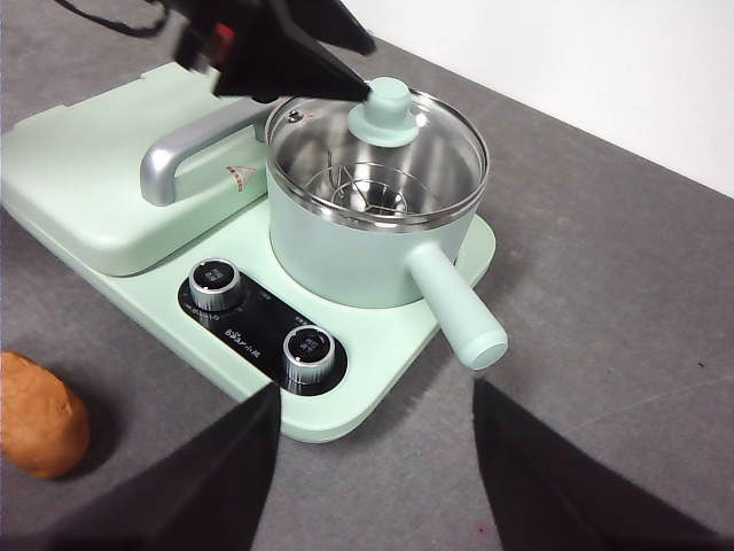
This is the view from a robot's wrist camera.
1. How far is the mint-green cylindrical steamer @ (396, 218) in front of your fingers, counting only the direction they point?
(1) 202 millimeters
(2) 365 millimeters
1
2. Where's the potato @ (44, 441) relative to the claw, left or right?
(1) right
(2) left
2
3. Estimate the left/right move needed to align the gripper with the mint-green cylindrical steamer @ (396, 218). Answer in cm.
1.2 centimeters to the right.
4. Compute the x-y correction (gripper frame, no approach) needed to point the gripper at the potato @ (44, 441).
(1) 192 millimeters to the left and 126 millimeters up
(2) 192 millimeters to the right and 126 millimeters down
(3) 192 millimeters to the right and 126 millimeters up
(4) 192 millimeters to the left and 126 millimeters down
4
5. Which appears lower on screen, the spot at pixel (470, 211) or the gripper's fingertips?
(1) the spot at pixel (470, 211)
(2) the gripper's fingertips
2
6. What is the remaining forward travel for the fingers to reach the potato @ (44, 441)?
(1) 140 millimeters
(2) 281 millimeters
1
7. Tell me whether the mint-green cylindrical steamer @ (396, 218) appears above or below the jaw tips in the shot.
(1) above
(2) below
1
